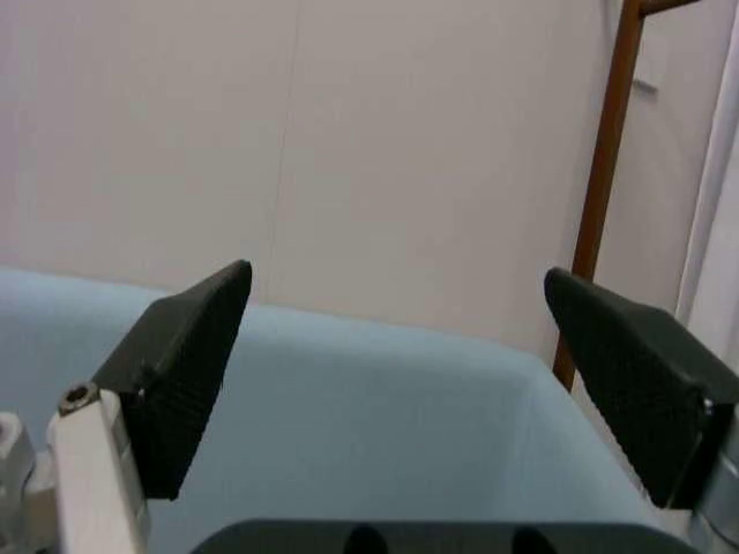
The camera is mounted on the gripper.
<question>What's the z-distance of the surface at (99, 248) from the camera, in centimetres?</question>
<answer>66.0 centimetres</answer>
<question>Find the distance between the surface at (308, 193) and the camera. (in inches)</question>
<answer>29.1 inches</answer>
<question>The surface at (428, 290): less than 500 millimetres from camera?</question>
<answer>no</answer>
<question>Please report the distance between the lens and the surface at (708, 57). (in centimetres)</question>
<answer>86.2 centimetres</answer>
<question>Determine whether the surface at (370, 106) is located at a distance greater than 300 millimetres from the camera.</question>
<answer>yes</answer>
